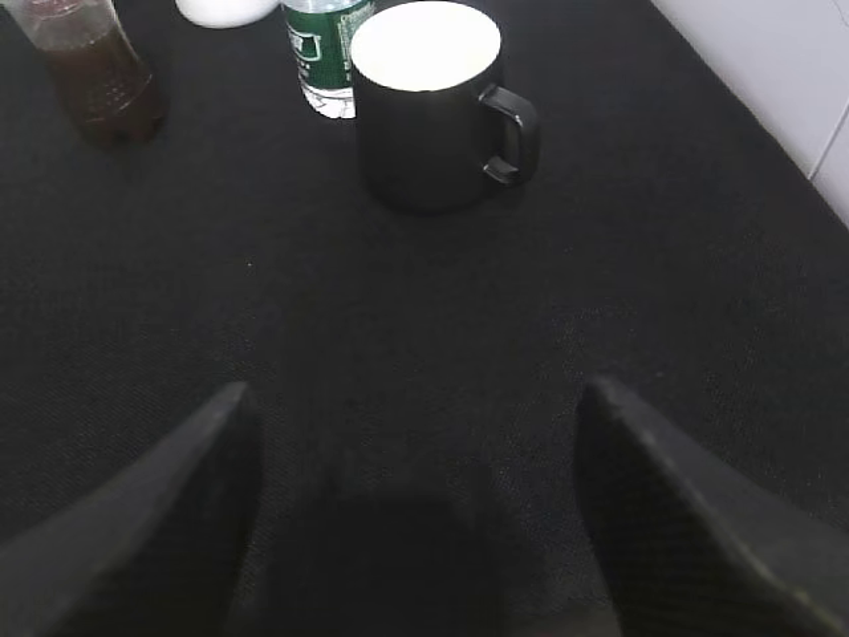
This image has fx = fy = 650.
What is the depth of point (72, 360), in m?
0.34
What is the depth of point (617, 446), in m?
0.10
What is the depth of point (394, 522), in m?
0.28
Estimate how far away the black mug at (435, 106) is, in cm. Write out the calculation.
True size ≈ 9.3 cm
Endpoints: (356, 115), (522, 97)
Size in the image = √((522 − 356)² + (115 − 97)²) = 167 px
Depth = focal length × true size / size in the image = 650 × 9.3 / 167 = 36.2 cm
